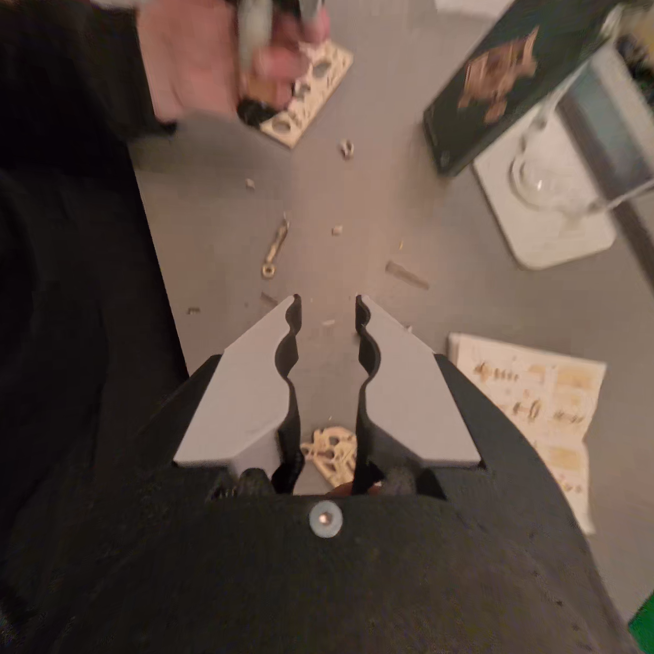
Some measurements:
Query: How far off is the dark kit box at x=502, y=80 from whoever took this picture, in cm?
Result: approx. 26.7 cm
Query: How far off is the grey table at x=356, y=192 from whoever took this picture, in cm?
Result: approx. 32.4 cm
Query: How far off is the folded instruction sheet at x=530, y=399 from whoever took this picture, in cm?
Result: approx. 28.9 cm
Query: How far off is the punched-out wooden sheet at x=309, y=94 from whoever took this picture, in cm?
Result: approx. 33.7 cm
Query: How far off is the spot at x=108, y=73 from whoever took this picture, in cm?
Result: approx. 22.7 cm
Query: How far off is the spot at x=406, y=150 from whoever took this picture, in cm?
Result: approx. 34.8 cm
